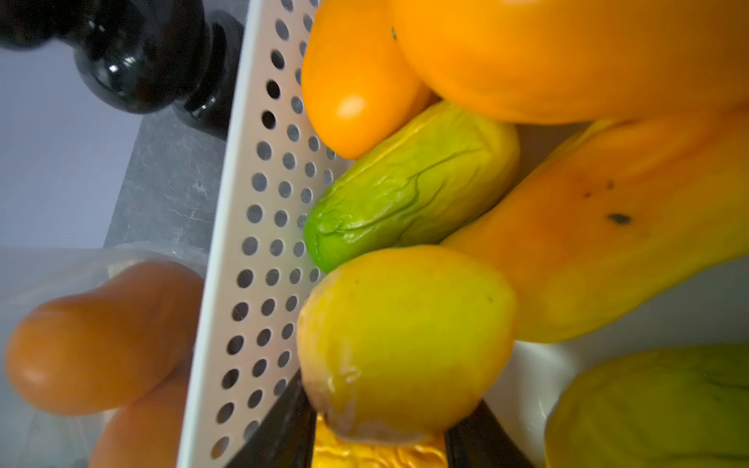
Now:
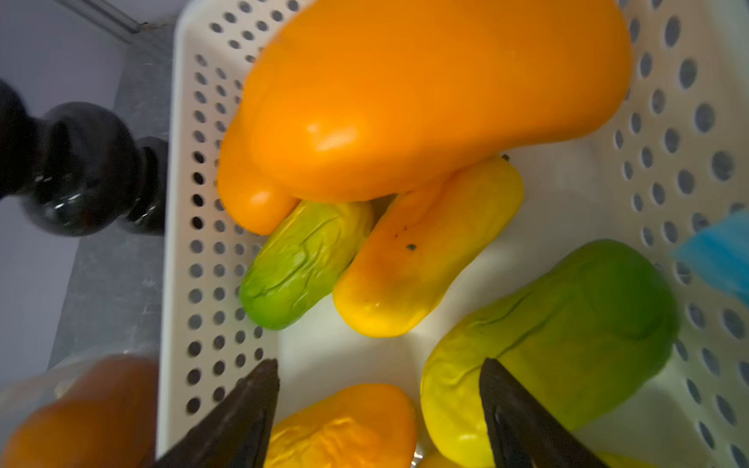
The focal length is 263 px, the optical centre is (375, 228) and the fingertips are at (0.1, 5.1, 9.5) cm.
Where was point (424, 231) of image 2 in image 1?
[657, 195]
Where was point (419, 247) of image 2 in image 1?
[641, 221]
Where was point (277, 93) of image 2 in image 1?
out of view
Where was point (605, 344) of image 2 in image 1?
out of view
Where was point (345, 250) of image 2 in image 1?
[471, 201]
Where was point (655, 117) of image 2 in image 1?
out of view
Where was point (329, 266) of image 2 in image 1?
[442, 219]
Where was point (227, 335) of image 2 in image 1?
[283, 268]
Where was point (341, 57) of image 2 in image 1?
out of view
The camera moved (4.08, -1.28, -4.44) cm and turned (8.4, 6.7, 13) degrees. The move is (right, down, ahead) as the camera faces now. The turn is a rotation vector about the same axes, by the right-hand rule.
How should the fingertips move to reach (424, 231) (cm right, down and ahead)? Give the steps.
Match in image 1: (657, 195)
Lens distortion: small
Without the rotation = (657, 195) rotated by (-8.4, -6.7, -13) degrees = (585, 183)
Shift in x = 585 - 424 = 161 px
Pixels from centre = 585 - 375 = 210 px
Depth = (focal length × move right - pixels from centre × move ahead) / shift = (263 × 4.08 - 210 × (-4.44)) / 161 = (1073.04 - (-932.4)) / 161 = 2005.44 / 161 = 12.5 cm
Right of the camera = (x - centre x) × depth / focal length = (424 - 375) × 12.5 / 263 = 2.3 cm
Down from the camera = (y - centre y) × depth / focal length = (231 - 228) × 12.5 / 263 = 0.1 cm
Offset = (right, down, depth) - fingertips = (2.3, 0.1, 12.5) - (0.1, 5.1, 9.5) = (2.2, -5.0, 3.0) cm
Would the fingertips close on that exact spot? no
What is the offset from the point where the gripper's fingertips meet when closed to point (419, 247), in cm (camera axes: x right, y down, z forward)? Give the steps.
Match in image 1: (641, 221)
Lens distortion: small
Without the rotation = (641, 221) rotated by (-8.4, -6.7, -13) degrees = (580, 208)
Shift in x = 580 - 419 = 161 px
Pixels from centre = 580 - 375 = 205 px
Depth = (focal length × move right - pixels from centre × move ahead) / shift = (263 × 4.08 - 205 × (-4.44)) / 161 = (1073.04 - (-910.2)) / 161 = 1983.24 / 161 = 12.3 cm
Right of the camera = (x - centre x) × depth / focal length = (419 - 375) × 12.3 / 263 = 2.1 cm
Down from the camera = (y - centre y) × depth / focal length = (247 - 228) × 12.3 / 263 = 0.9 cm
Offset = (right, down, depth) - fingertips = (2.1, 0.9, 12.3) - (0.1, 5.1, 9.5) = (2.0, -4.2, 2.8) cm
Would the fingertips close on that exact spot? no
